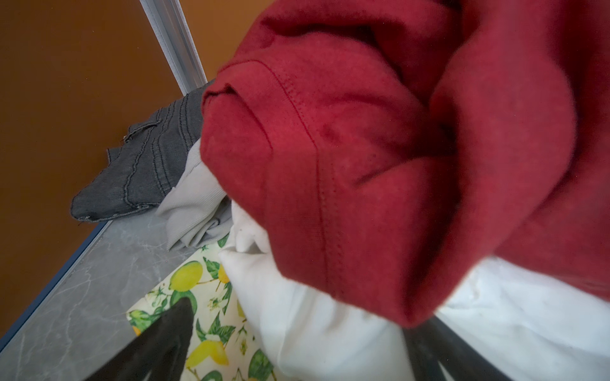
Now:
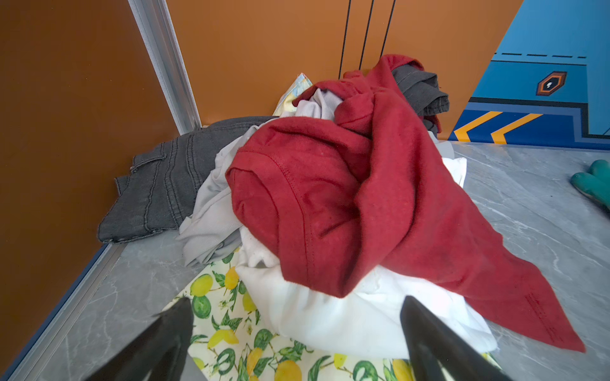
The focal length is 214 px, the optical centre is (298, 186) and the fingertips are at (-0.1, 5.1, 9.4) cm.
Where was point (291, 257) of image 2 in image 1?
[290, 231]
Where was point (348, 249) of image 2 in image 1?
[420, 213]
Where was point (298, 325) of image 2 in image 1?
[314, 359]
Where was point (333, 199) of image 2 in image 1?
[377, 130]
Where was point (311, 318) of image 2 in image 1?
[339, 350]
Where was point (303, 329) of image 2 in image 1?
[323, 367]
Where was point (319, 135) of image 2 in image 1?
[347, 15]
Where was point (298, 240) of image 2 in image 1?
[305, 198]
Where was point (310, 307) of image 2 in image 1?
[337, 328]
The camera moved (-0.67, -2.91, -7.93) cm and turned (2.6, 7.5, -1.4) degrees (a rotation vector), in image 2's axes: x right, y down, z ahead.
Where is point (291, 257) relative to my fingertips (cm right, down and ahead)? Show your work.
Same point in image 1: (290, 231)
Lens distortion: small
With the camera's turn undone = (290, 231) rotated by (-2.6, -7.5, 1.4) degrees = (260, 241)
Shift in x = 260 - 291 = -31 px
Pixels from centre = 260 - 298 = -38 px
Depth = (focal length * move right - pixels from centre * move ahead) / shift = (214 * (-0.67) - (-38) * (-7.93)) / (-31) = (-143.38 - 301.34) / (-31) = -444.72 / (-31) = 14.3 cm
Right of the camera ≈ -0.5 cm
Down from the camera ≈ 4.4 cm
From the fingertips = (right, down, depth) - fingertips = (-0.5, 4.4, 14.3) - (-0.1, 5.1, 9.4) = (-0.4, -0.7, 4.9) cm
Would the fingertips close on that exact spot? no
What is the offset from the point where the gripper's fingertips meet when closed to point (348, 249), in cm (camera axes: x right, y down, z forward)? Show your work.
Same point in image 1: (420, 213)
Lens distortion: small
With the camera's turn undone = (420, 213) rotated by (-2.6, -7.5, 1.4) degrees = (385, 223)
Shift in x = 385 - 348 = 37 px
Pixels from centre = 385 - 298 = 87 px
Depth = (focal length * move right - pixels from centre * move ahead) / shift = (214 * (-0.67) - 87 * (-7.93)) / 37 = (-143.38 - (-689.91)) / 37 = 546.53 / 37 = 14.8 cm
Right of the camera ≈ 3.5 cm
Down from the camera ≈ 4.1 cm
From the fingertips = (right, down, depth) - fingertips = (3.5, 4.1, 14.8) - (-0.1, 5.1, 9.4) = (3.6, -1.0, 5.4) cm
Would the fingertips close on that exact spot? no
